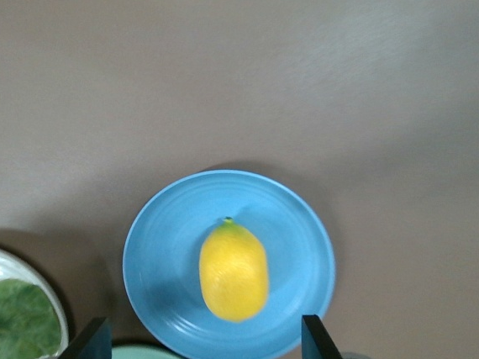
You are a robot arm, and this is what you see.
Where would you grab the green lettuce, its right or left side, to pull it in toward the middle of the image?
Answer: right
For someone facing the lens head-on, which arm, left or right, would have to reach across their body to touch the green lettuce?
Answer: left
